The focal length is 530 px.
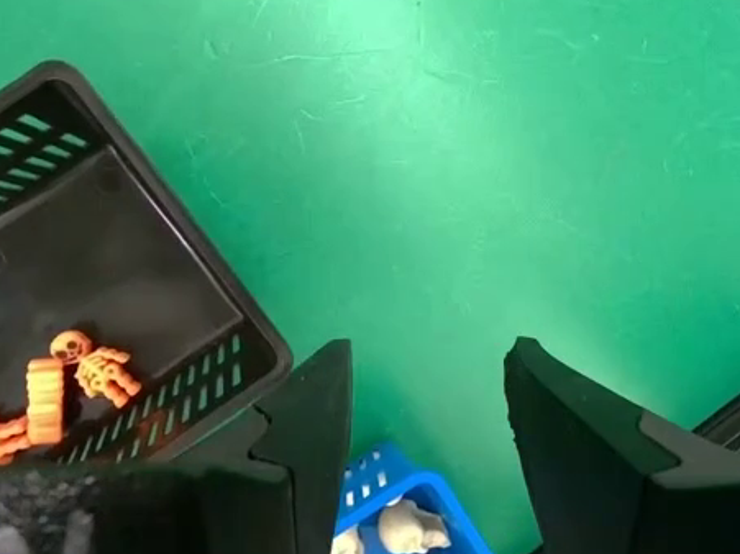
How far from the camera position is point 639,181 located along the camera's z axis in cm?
23.4

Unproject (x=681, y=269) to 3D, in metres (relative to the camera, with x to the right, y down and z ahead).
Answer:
(0.147, -0.003, 0.244)

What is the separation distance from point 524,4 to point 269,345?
0.555 feet

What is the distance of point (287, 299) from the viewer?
220mm

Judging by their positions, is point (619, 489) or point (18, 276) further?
point (18, 276)

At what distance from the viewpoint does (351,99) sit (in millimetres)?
210

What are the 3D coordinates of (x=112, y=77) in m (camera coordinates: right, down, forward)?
(-0.096, -0.074, 0.197)

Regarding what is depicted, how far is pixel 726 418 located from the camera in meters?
0.255

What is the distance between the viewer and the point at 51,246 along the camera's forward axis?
0.659ft

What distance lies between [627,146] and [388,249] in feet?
0.383

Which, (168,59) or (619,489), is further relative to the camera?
(168,59)

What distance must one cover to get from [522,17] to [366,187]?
9.5 centimetres

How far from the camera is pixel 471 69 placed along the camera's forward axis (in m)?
0.215

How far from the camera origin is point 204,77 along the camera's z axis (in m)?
0.202

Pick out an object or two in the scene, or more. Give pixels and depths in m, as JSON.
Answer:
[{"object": "black tray", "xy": [51, 287], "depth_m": 0.203}, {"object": "blue tray", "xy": [396, 525], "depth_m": 0.229}]

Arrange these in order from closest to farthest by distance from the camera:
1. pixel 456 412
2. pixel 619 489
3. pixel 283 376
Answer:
1. pixel 619 489
2. pixel 283 376
3. pixel 456 412

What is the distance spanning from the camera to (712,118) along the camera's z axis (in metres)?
0.234

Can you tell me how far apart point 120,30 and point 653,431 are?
8.37 inches
